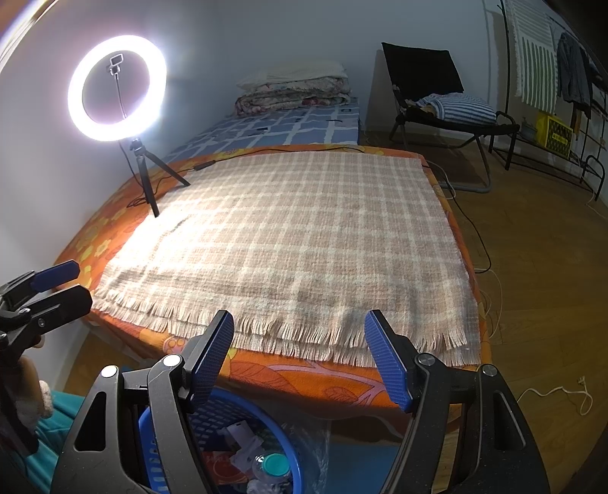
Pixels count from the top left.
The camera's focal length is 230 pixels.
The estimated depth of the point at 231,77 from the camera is 51 inches.
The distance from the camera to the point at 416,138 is 57 inches.
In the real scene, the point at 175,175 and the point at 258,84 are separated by 42 inches, point to point.
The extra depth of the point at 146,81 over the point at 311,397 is 5 inches.
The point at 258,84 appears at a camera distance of 46 inches.
